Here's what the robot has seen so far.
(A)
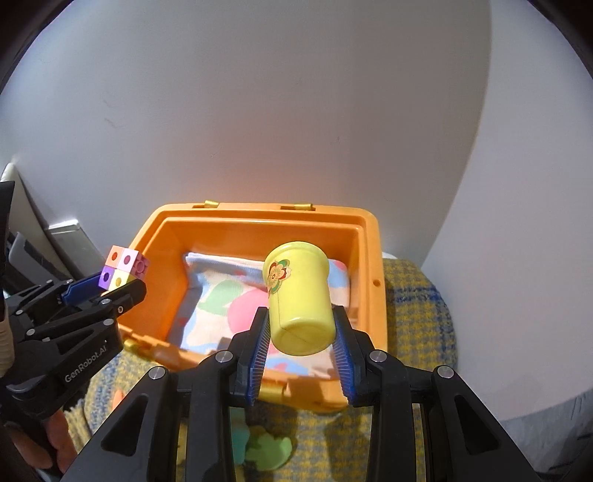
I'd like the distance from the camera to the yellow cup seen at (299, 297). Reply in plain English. That's 4.2 inches.
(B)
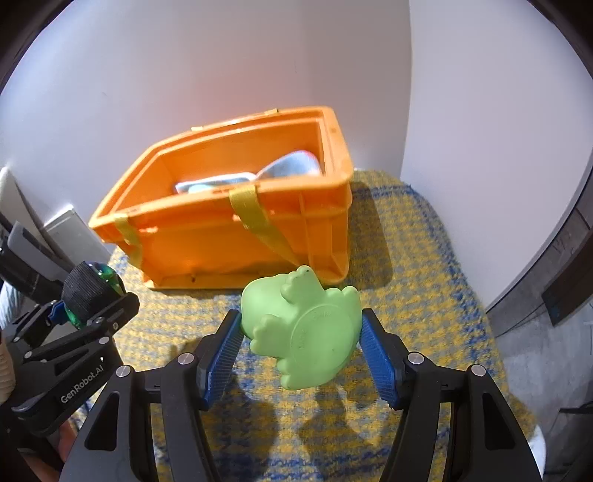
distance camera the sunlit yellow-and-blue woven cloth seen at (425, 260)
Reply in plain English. That's 10.3 inches.
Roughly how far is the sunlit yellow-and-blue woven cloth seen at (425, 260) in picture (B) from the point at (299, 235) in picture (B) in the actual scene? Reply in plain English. I'd say 6.7 inches.
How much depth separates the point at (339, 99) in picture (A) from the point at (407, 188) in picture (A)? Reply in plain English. Something like 2.7 inches.
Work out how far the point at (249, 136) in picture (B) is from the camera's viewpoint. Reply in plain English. The point at (249, 136) in picture (B) sits about 11.5 inches away.
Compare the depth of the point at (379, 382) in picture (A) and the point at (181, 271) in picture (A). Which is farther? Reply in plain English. The more distant is the point at (181, 271) in picture (A).
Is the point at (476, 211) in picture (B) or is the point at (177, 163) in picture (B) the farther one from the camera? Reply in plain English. I'd go with the point at (177, 163) in picture (B).
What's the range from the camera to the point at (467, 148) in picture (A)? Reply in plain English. It's 8.8 inches away.
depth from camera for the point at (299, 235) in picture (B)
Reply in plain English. That's 8.0 inches.
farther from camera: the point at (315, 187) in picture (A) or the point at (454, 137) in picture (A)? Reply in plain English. The point at (315, 187) in picture (A), by depth.
